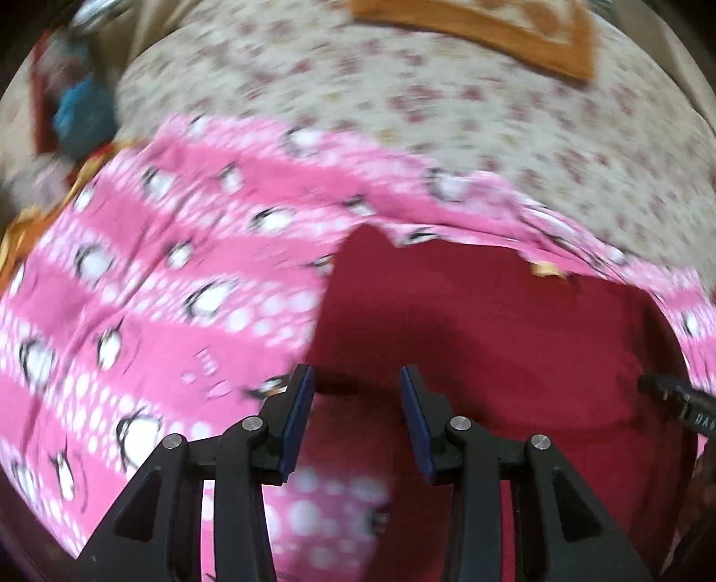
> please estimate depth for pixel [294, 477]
13.2 cm
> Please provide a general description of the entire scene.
A dark red fabric item, partly folded, lies on a pink blanket decorated with penguins and white spots. Behind it is a pale surface with a reddish floral pattern. Black gripper parts with dark blue tips extend into the foreground, and another dark device is partly visible at the right edge.
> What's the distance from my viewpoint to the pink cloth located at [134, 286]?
23.1 cm
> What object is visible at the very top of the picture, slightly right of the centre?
It is a piece of cloth with an orange-brown border.
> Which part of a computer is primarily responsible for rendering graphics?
The graphics processing unit (GPU)
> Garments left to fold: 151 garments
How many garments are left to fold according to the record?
There are 151 garments left to fold.
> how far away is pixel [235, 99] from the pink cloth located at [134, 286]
32.5 cm
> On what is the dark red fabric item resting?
On a pink patterned blanket
